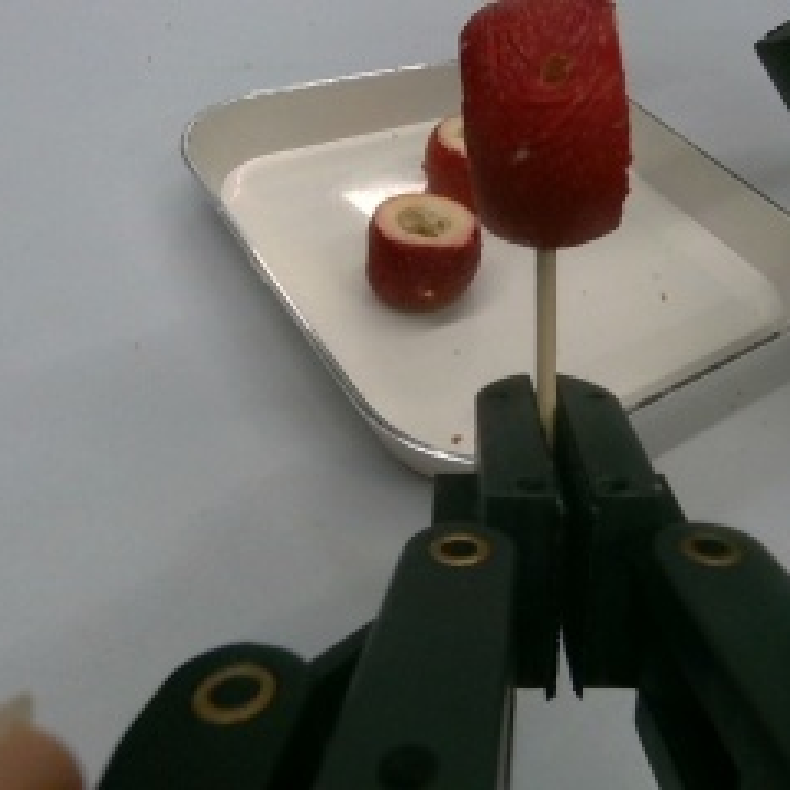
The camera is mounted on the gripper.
Prompt: How wide does the fruit slice located at <422, 232> measure?
Response: 1.1 in

